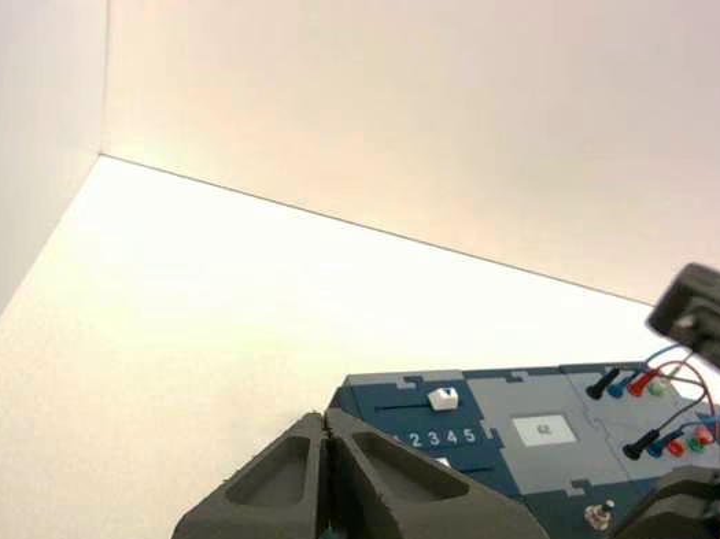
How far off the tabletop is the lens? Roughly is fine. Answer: around 42 centimetres
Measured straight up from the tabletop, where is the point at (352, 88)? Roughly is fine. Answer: around 16 centimetres
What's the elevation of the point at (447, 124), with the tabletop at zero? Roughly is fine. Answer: around 15 centimetres
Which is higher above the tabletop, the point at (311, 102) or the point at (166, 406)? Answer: the point at (311, 102)
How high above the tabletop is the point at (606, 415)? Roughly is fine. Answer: around 8 centimetres
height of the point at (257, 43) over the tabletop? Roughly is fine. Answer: around 17 centimetres
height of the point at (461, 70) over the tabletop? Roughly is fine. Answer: around 20 centimetres
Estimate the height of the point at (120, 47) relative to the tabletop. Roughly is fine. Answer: around 13 centimetres
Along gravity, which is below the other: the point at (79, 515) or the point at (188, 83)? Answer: the point at (79, 515)
